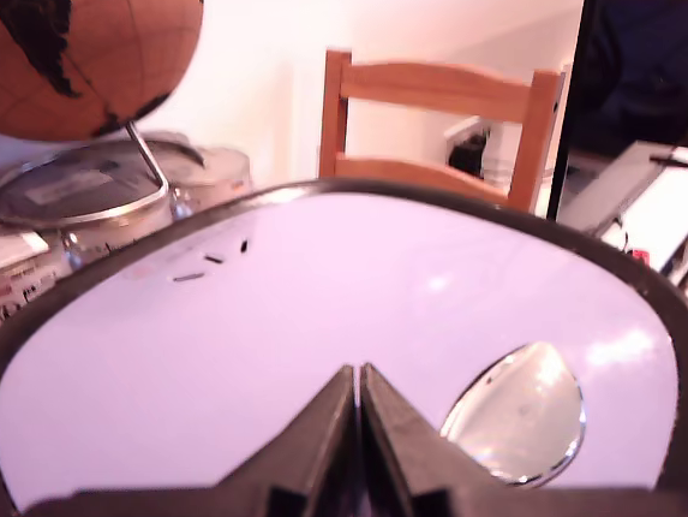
> How far back from the lens is the spot at 298,485?
A) 8.0 cm B) 3.8 cm
A) 8.0 cm
> Say which is nearer to the lens: the spot at 107,106 or the spot at 45,10.
A) the spot at 45,10 B) the spot at 107,106
A) the spot at 45,10
> What is the distance between the camera and the spot at 442,102?
A) 72.6 cm B) 25.4 cm C) 43.0 cm
A) 72.6 cm
> Camera distance of the spot at 459,88?
A) 70.4 cm B) 147.1 cm
A) 70.4 cm
